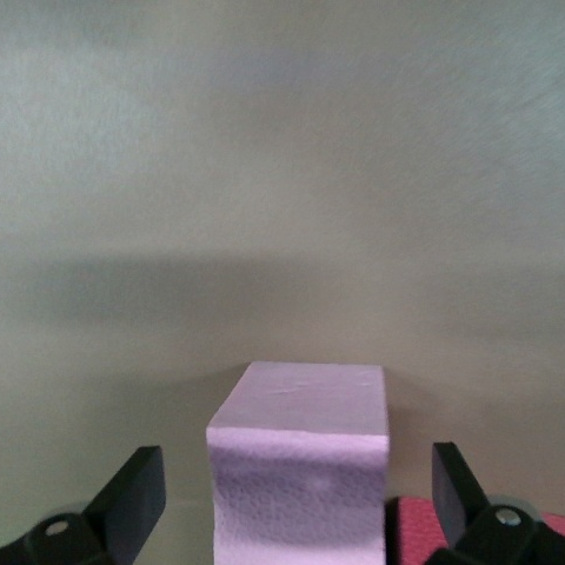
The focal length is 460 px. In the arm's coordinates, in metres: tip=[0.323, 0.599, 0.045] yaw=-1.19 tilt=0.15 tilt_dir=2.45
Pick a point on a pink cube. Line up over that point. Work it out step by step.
Pink cube: pixel (298, 465)
Where the gripper would land: (300, 450)
Error right in the picture ≈ 0.002 m
Error up in the picture ≈ 0.003 m
Picture right, in the arm's axes = (cos(yaw), sin(yaw)) = (cos(-1.19), sin(-1.19)) = (0.372, -0.928)
Picture up, in the arm's axes = (-sin(yaw), cos(yaw)) = (0.928, 0.372)
Move = error right · picture right + error up · picture up = 0.002 · (0.372, -0.928) + 0.003 · (0.928, 0.372) = (0.004, -0.001) m
Goal = tip + move = (0.323, 0.599) + (0.004, -0.001) = (0.327, 0.598) m
Distance to move = √(0.004² + (-0.001)²) = 0.004 m
Lined up before moving (within 0.02 m)? 0.004 < 0.02, so yes
